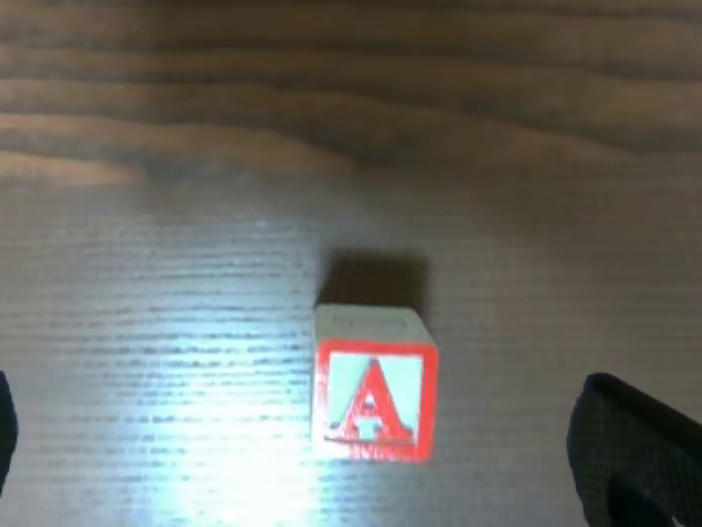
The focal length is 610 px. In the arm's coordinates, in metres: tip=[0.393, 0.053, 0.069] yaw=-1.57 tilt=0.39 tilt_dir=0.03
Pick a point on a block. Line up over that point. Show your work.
Block: pixel (377, 349)
Going straight down, the gripper lands at: (286, 289)
Error right in the picture ~ 0.022 m
Error up in the picture ~ -0.008 m
Picture right, in the arm's axes = (cos(yaw), sin(yaw)) = (cos(-1.57), sin(-1.57)) = (0.001, -1.000)
Picture up, in the arm's axes = (-sin(yaw), cos(yaw)) = (1.000, 0.001)
Move = error right * picture right + error up * picture up = 0.022 * (0.001, -1.000) + (-0.008) * (1.000, 0.001) = (-0.008, -0.022) m
Goal = tip + move = (0.393, 0.053) + (-0.008, -0.022) = (0.385, 0.031) m
Distance to move = sqrt((-0.008)**2 + (-0.022)**2) = 0.023 m
Lined up before moving (within 0.02 m)? 0.023 >= 0.02, so no
